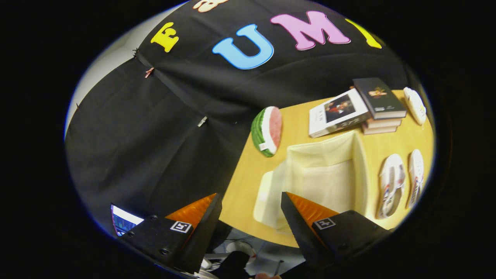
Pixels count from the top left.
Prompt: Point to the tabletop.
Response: x=248, y=174

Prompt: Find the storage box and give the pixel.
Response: x=329, y=170

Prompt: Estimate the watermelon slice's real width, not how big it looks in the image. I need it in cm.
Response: 15.2 centimetres.

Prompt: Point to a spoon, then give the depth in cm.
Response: Not in this picture.

